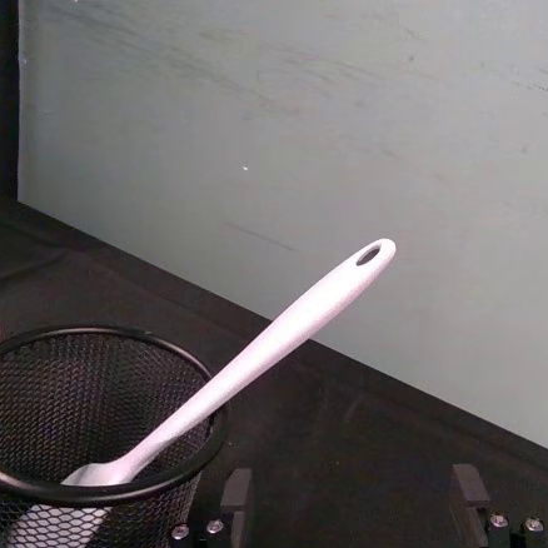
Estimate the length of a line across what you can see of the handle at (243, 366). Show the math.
Actual size ≈ 13.0 cm
Opposite edges: (121, 469), (393, 243)
Apparent size = √((393 − 121)² + (469 − 243)²) = 354 px
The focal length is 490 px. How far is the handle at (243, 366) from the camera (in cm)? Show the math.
Distance = focal length × actual size ÷ apparent size = 490 × 13.0 ÷ 354 = 18.0 cm
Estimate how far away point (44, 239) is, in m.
0.44
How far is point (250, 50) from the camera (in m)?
0.67
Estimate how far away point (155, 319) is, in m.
0.39
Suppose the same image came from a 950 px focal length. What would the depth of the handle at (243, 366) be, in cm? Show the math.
Distance = focal length × actual size ÷ apparent size = 950 × 13.0 ÷ 354 = 34.9 cm
